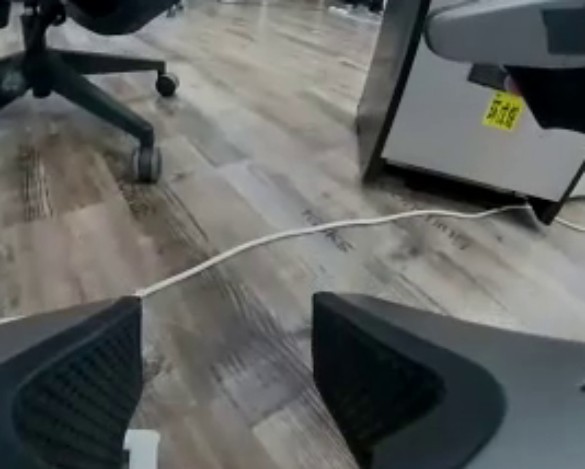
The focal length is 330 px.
Is the distance from the camera to the spot at (377, 213) greater than the distance to the grey box at (478, 93)? Write 1 for yes and 0 for no.
=> 1
Tell me the distance between the spot at (191, 288) and the grey box at (478, 93).
=> From the spot at (191, 288) to the grey box at (478, 93) it is 20.8 inches.
Could you estimate how far the spot at (191, 288) is from the camera?
=> The distance from the camera to the spot at (191, 288) is 16.7 inches.
Depth of the spot at (507, 14) from the viewer?
=> From where the picture was taken, the spot at (507, 14) is about 4.4 inches away.
Estimate depth: the spot at (483, 316).
=> The spot at (483, 316) has a depth from the camera of 19.3 inches.
